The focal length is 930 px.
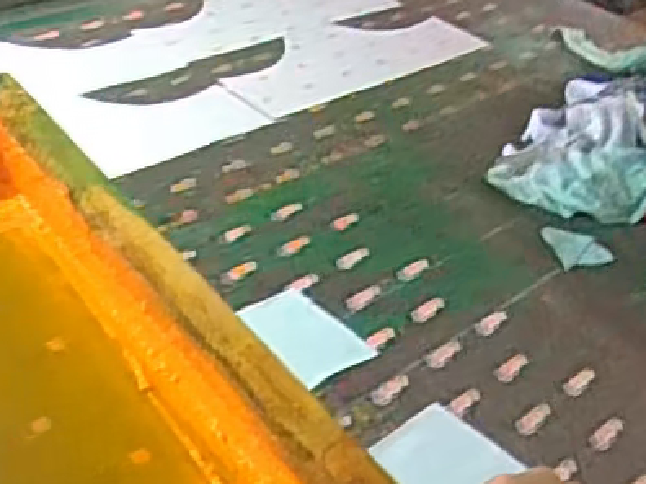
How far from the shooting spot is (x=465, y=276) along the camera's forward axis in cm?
96.4

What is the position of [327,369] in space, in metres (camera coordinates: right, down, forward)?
(0.004, 0.114, 0.836)

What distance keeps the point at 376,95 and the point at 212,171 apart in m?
0.319

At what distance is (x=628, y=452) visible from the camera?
79.7 cm

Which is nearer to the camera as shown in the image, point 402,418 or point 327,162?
point 402,418

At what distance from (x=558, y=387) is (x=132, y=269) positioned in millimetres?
438

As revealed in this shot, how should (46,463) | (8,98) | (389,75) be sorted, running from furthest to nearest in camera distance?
(389,75) > (8,98) > (46,463)

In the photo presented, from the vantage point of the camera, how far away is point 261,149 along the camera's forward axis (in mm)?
1120

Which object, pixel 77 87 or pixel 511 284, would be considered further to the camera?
pixel 77 87

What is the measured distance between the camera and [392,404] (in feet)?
2.633

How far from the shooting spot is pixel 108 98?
47.10 inches

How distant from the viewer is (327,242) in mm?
987

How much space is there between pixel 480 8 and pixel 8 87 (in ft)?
3.564

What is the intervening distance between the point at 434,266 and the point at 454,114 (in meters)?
0.356

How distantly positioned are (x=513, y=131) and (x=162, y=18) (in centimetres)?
54.7

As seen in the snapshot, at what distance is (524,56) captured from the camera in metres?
1.477

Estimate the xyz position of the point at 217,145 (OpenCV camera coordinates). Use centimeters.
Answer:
(-12.7, -11.6, 112.1)

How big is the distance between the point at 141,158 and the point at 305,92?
26.9cm

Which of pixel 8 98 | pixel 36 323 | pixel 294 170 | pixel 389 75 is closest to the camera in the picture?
pixel 36 323

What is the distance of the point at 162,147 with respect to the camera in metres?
1.138

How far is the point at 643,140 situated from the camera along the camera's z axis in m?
1.144

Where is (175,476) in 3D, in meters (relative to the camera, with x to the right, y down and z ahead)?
(-0.086, 0.138, 0.542)

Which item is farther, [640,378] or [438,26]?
[438,26]
